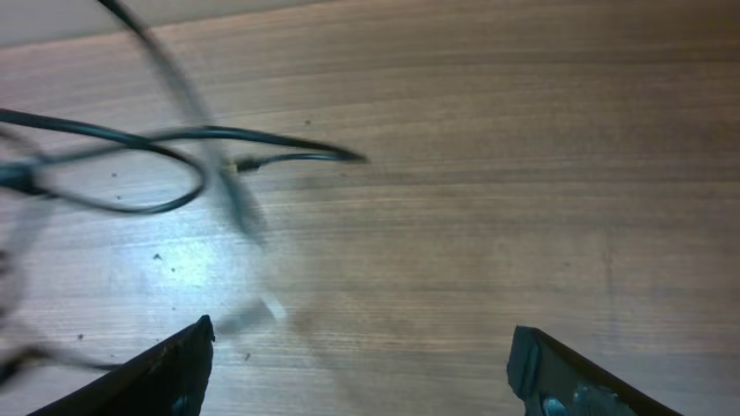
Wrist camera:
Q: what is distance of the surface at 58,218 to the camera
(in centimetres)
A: It's 42 cm away.
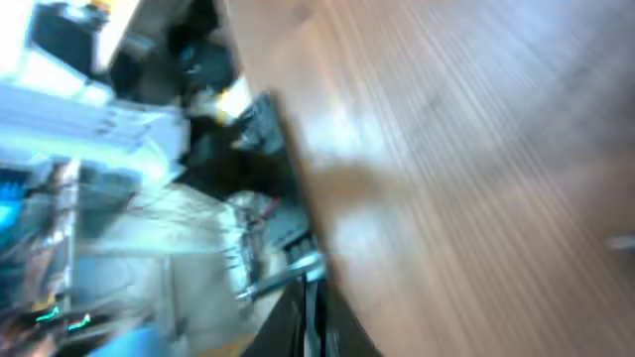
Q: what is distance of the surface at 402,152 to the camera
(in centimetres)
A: It's 34 cm away.
